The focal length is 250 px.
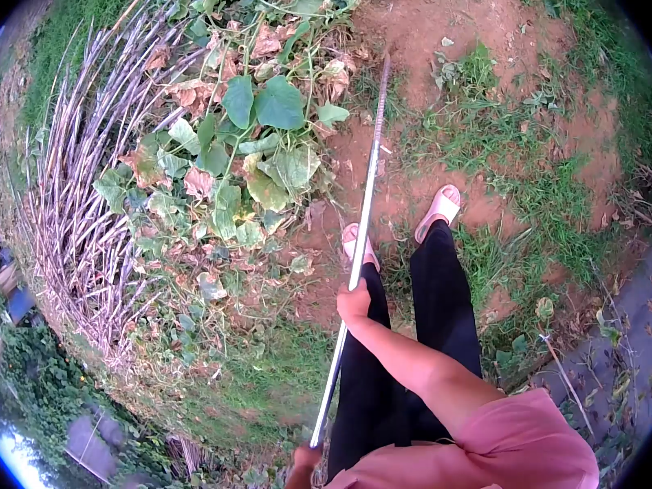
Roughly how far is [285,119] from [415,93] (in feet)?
1.50

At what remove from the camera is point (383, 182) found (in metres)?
0.83

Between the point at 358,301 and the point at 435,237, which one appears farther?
the point at 435,237

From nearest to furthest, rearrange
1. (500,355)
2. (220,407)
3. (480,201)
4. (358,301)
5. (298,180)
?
(358,301), (298,180), (480,201), (500,355), (220,407)

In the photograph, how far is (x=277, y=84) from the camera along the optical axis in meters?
0.44

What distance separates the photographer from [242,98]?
49.5cm

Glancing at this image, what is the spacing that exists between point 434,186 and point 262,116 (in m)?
0.65

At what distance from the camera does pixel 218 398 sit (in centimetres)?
170.5

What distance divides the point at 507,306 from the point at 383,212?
931mm

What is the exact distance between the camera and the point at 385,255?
0.97 meters

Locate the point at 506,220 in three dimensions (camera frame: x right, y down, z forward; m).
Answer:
(0.784, -0.103, 0.878)

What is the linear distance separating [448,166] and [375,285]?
49.0 centimetres

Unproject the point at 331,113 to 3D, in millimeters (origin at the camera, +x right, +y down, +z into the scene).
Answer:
(16, -329, 569)

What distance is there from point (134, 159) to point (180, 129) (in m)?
0.19

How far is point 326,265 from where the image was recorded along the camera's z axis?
40.29 inches

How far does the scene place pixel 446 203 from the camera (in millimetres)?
824

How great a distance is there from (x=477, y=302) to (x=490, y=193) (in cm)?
46.2

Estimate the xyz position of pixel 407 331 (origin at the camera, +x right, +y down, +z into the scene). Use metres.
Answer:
(0.393, 0.419, 1.110)

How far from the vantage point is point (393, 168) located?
31.97 inches

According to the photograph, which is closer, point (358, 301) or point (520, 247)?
point (358, 301)

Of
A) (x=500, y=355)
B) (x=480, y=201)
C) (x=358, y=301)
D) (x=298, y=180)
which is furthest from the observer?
(x=500, y=355)

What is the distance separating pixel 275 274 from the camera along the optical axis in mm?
954

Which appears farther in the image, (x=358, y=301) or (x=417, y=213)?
(x=417, y=213)
